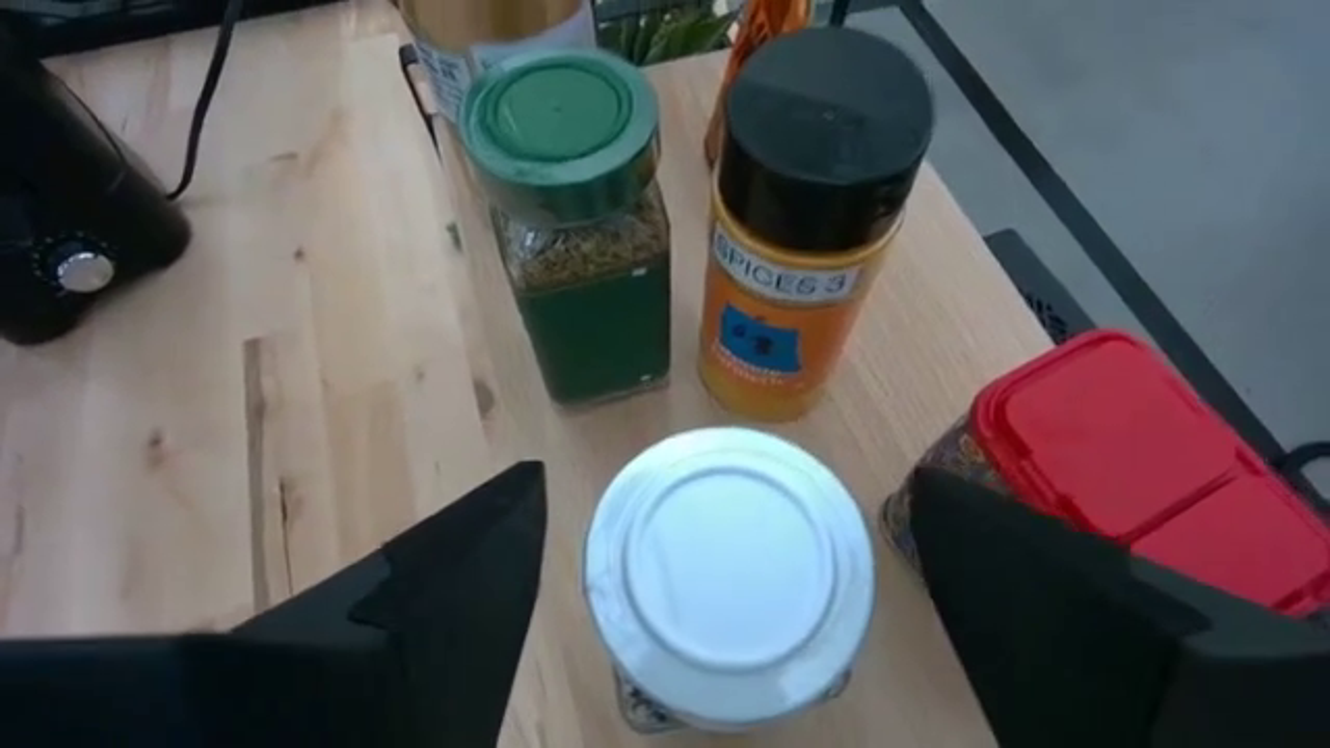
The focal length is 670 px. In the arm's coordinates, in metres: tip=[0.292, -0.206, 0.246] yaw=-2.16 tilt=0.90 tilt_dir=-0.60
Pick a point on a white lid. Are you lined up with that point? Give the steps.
White lid: pixel (728, 580)
Where the gripper would land if it went straight down: (733, 492)
Gap right in the image ≈ -0.002 m
Gap up in the image ≈ -0.015 m
Image right, in the arm's axes = (cos(yaw), sin(yaw)) = (cos(-2.16), sin(-2.16)) = (-0.556, -0.831)
Image up, in the arm's axes = (-sin(yaw), cos(yaw)) = (0.831, -0.556)
Move = gap right * image right + gap up * image up = -0.002 * (-0.556, -0.831) + (-0.015) * (0.831, -0.556) = (-0.011, 0.010) m
New position = tip + move = (0.292, -0.206) + (-0.011, 0.010) = (0.281, -0.196) m
Length of the move = sqrt((-0.011)^2 + 0.010^2) = 0.015 m
Lined up (within 0.02 m)? 0.015 < 0.02, so yes
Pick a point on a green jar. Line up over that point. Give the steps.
Green jar: pixel (562, 117)
Where the gripper would land if it went straight down: (733, 492)
Gap right in the image ≈ -0.033 m
Gap up in the image ≈ 0.082 m
Image right, in the arm's axes = (cos(yaw), sin(yaw)) = (cos(-2.16), sin(-2.16)) = (-0.556, -0.831)
Image up, in the arm's axes = (-sin(yaw), cos(yaw)) = (0.831, -0.556)
Move = gap right * image right + gap up * image up = -0.033 * (-0.556, -0.831) + 0.082 * (0.831, -0.556) = (0.086, -0.018) m
New position = tip + move = (0.292, -0.206) + (0.086, -0.018) = (0.378, -0.224) m
Length of the move = sqrt(0.086^2 + (-0.018)^2) = 0.088 m
Lined up before moving (within 0.02 m)? 0.088 >= 0.02, so no
